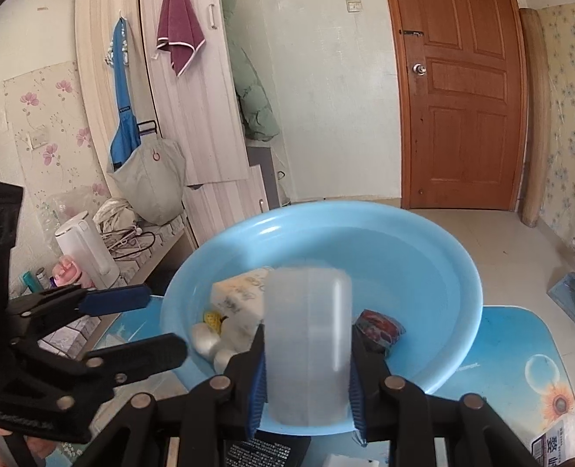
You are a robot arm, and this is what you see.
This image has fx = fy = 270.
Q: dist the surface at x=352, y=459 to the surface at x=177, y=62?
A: 96.3 cm
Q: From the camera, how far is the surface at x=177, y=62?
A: 66.5 cm
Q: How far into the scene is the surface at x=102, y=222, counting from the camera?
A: 86.6 cm
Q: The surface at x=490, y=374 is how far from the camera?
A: 16.2 cm
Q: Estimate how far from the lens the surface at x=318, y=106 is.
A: 137.2 cm
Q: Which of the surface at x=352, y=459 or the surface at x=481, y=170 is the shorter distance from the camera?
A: the surface at x=352, y=459
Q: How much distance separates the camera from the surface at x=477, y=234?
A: 122.1 cm
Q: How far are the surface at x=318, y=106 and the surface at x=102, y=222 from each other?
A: 121.5 cm
